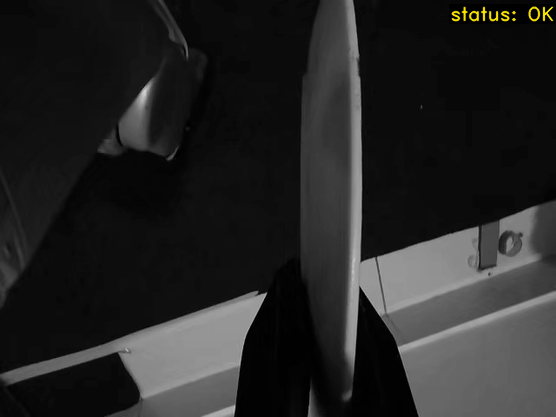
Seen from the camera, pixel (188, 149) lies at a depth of 56cm.
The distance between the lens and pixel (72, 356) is 66cm.
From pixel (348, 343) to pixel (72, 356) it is 77cm.
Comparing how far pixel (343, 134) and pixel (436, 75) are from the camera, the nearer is pixel (343, 134).
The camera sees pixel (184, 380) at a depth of 72cm.
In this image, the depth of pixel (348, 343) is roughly 6cm.
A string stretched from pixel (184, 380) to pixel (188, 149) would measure 48cm.
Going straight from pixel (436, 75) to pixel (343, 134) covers 60cm.
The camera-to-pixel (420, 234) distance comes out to 67cm.
